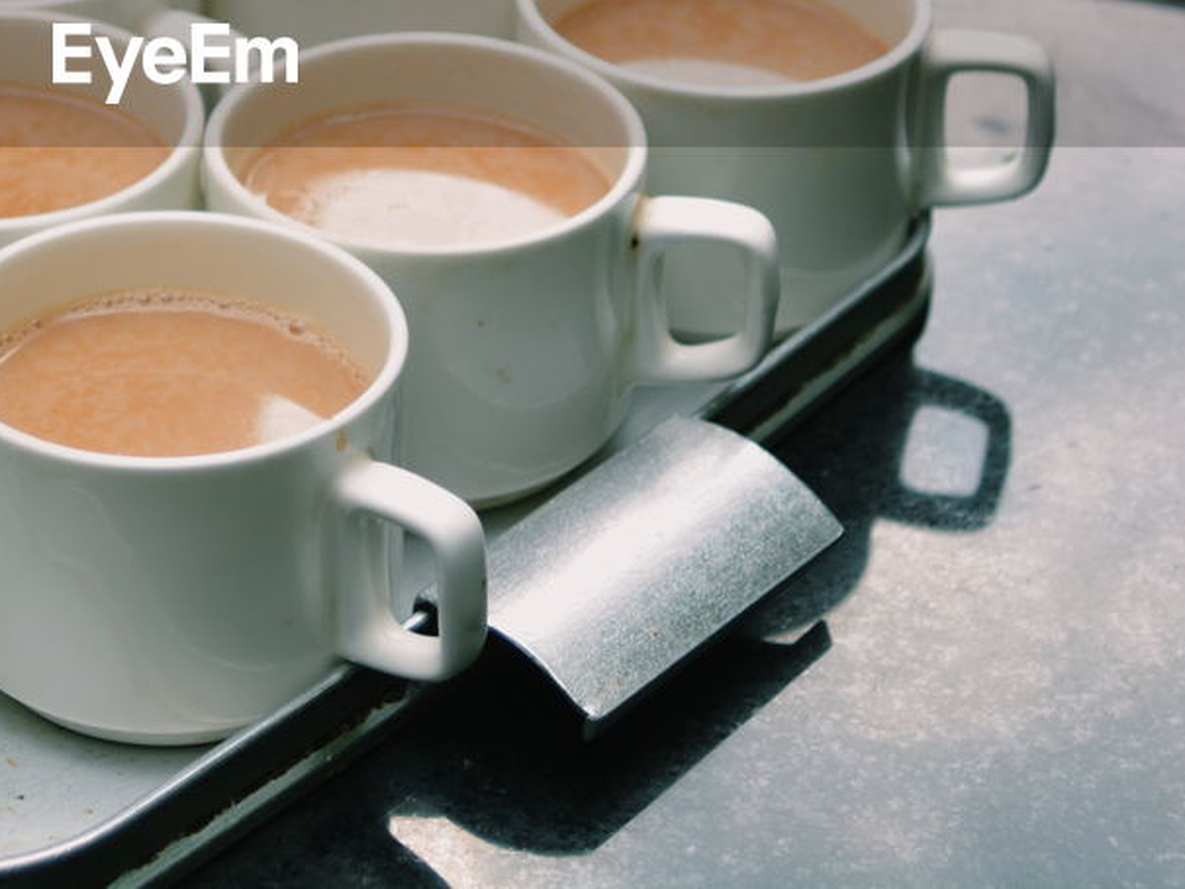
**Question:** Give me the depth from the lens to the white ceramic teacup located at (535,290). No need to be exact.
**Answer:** Around 60 cm.

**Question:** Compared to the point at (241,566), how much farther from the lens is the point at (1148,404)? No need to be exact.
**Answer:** Around 11 cm.

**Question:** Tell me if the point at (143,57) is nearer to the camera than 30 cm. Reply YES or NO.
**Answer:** NO.

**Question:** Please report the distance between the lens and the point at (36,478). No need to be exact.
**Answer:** Around 55 cm.

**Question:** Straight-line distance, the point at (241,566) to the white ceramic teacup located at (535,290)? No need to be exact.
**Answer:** Around 8 cm.

